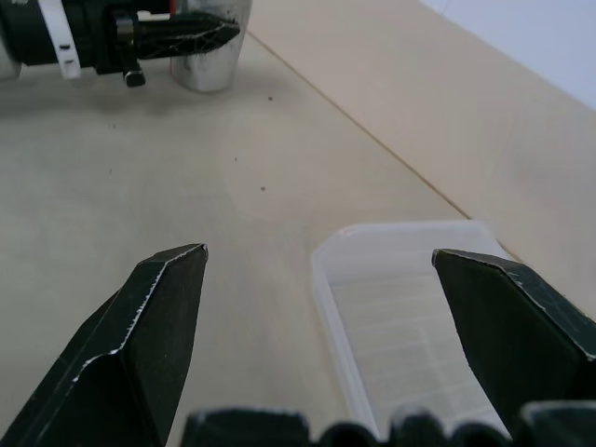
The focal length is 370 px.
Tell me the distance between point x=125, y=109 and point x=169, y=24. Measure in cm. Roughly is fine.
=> Estimated: 8 cm.
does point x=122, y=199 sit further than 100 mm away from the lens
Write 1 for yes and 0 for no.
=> 1
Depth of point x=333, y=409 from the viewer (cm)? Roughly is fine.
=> About 18 cm from the camera.
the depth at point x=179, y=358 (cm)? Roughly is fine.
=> Point x=179, y=358 sits about 8 cm away.
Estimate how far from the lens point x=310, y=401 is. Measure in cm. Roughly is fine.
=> About 18 cm.
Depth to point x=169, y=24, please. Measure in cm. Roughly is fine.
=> It's 24 cm away.
